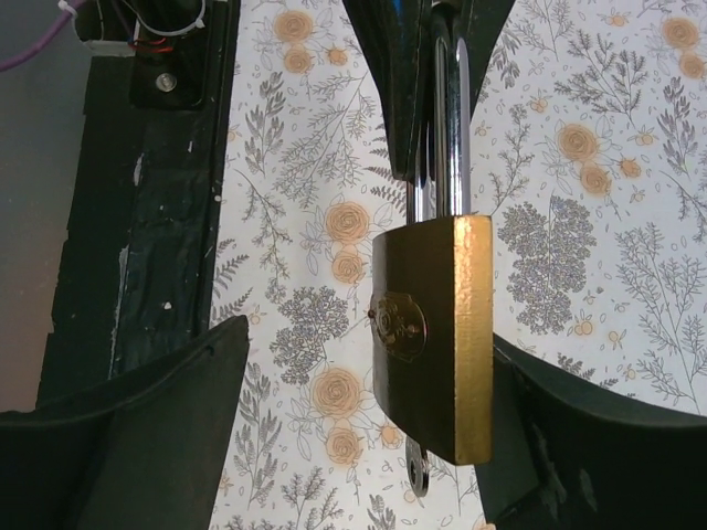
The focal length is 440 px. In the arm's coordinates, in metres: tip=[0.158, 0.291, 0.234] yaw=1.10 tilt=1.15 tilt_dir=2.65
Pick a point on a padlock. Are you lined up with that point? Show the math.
Padlock: at (431, 314)
Going straight down, the gripper lands at: (340, 364)
Offset right in the image ≈ 0.016 m
Offset up in the image ≈ -0.005 m, after correcting for the viewing angle (in raw pixels, the point is above the landing spot)
Image right, in the arm's axes = (cos(yaw), sin(yaw)) = (cos(1.10), sin(1.10)) = (0.454, 0.891)
Image up, in the arm's axes = (-sin(yaw), cos(yaw)) = (-0.891, 0.454)
Move = offset right * image right + offset up * image up = 0.016 * (0.454, 0.891) + (-0.005) * (-0.891, 0.454) = (0.012, 0.012) m
New position = tip + move = (0.158, 0.291) + (0.012, 0.012) = (0.170, 0.303) m
Distance to move = sqrt(0.012^2 + 0.012^2) = 0.017 m
Lined up (within 0.02 m)? 0.017 < 0.02, so yes
